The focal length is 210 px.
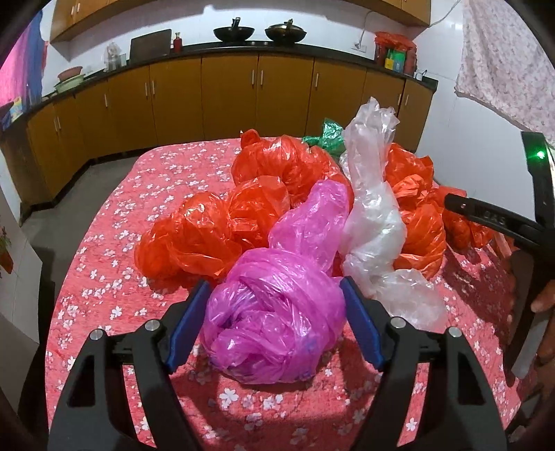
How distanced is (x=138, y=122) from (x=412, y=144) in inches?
93.74

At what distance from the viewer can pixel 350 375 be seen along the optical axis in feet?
0.349

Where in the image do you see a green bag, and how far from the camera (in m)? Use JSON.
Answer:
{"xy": [326, 135], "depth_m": 0.290}

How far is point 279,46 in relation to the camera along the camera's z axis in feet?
3.996

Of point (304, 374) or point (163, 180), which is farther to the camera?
point (163, 180)

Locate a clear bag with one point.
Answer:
(375, 208)

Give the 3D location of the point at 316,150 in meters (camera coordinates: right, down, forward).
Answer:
(0.039, -0.075, 0.203)

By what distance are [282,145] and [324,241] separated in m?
0.120

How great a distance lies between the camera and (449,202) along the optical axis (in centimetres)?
17.4

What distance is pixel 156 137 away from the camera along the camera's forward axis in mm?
1346

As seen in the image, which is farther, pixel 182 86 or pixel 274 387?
pixel 182 86

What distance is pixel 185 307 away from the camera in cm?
8.0

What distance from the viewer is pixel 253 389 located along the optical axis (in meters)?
0.100

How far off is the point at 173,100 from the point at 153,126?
9.95 inches

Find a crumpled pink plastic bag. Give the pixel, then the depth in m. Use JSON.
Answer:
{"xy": [278, 312], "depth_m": 0.088}

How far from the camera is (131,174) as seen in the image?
0.273m

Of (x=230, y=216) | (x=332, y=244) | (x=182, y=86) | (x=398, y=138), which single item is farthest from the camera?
(x=398, y=138)

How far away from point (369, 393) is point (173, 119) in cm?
168.2

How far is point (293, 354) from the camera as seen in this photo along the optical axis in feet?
0.256

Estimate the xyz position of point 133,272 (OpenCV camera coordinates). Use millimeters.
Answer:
(-125, 41, 152)

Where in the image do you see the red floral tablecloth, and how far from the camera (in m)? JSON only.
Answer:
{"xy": [114, 278], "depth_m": 0.145}
